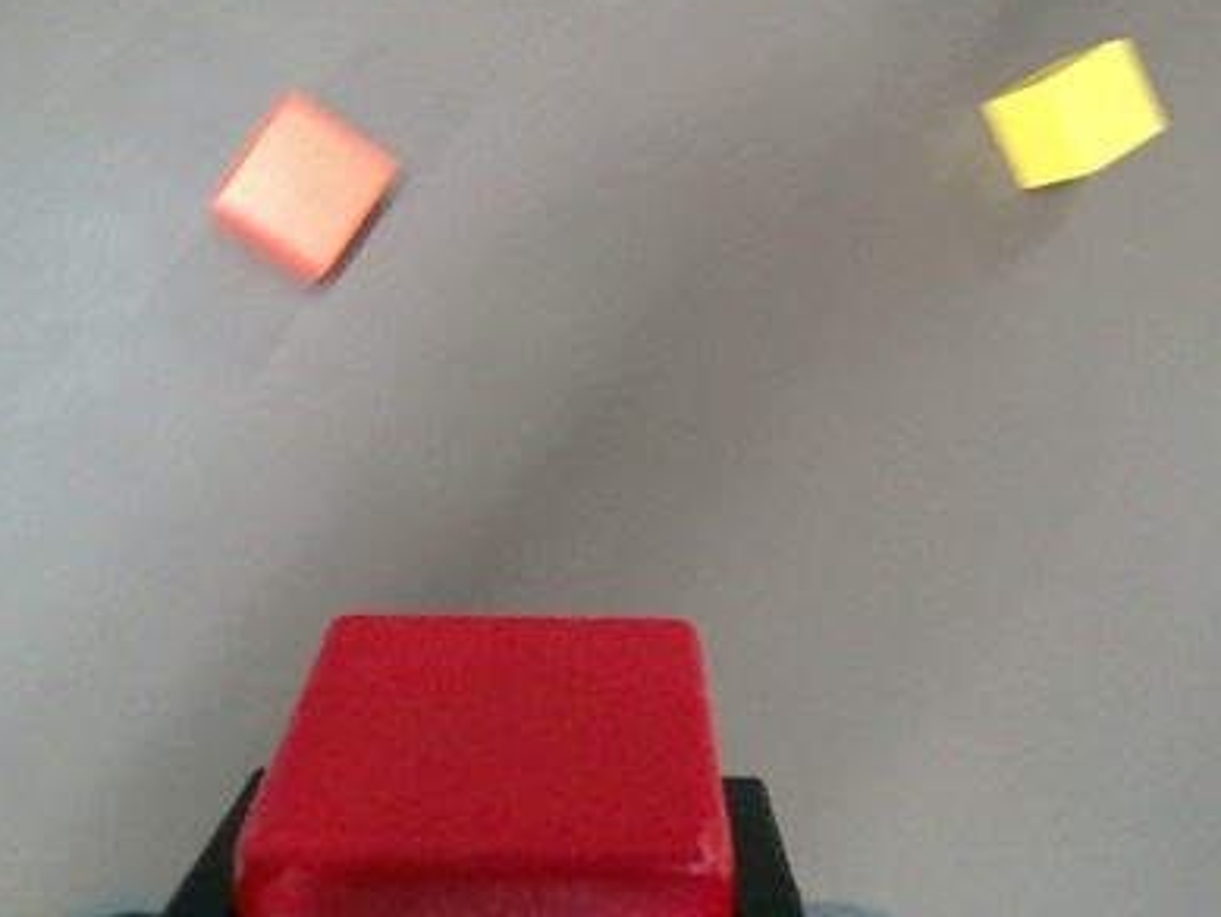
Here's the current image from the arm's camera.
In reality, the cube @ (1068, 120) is 0.051 m wide.
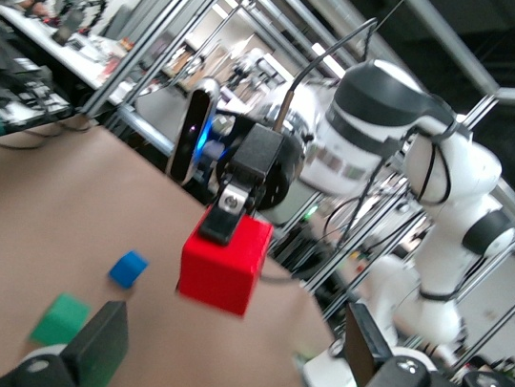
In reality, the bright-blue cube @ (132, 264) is 0.048 m wide.
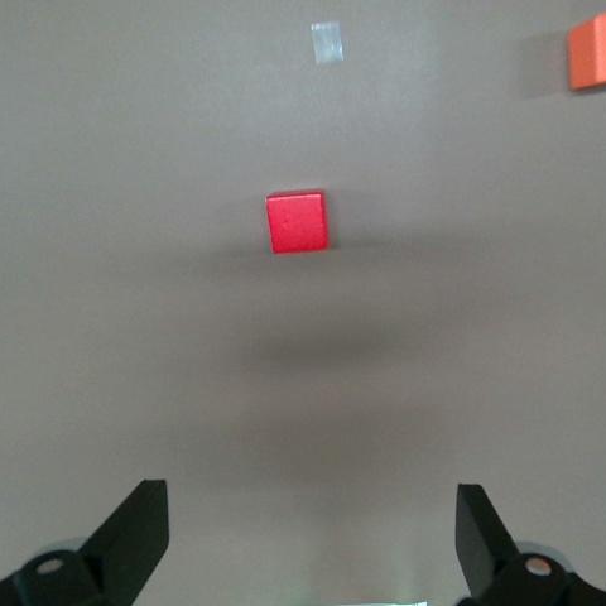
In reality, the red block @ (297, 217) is 0.048 m wide.
